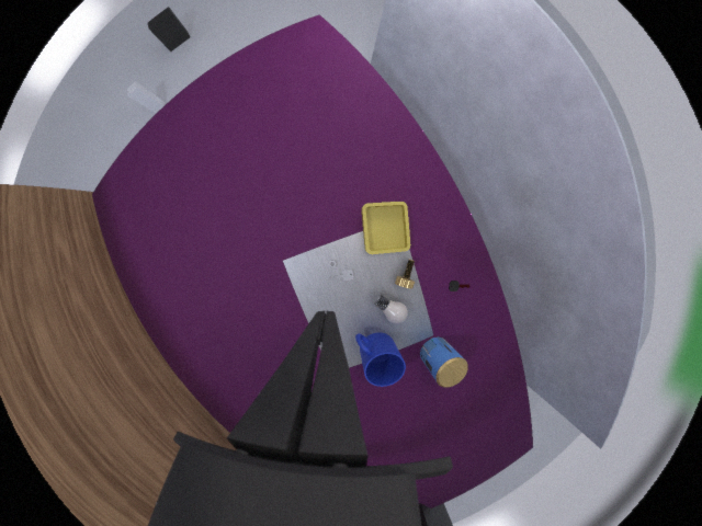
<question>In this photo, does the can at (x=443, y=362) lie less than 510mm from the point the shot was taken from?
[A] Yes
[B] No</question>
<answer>A</answer>
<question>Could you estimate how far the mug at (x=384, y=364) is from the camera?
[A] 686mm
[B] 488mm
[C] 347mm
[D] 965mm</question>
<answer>B</answer>
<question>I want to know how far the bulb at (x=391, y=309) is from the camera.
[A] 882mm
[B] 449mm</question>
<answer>B</answer>
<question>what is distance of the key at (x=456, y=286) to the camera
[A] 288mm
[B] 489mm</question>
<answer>B</answer>
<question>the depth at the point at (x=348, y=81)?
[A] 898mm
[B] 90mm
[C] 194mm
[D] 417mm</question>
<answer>D</answer>
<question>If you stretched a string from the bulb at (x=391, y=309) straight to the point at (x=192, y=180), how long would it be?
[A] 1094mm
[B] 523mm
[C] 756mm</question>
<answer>B</answer>
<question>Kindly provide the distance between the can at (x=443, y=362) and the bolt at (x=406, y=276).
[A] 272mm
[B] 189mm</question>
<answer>B</answer>
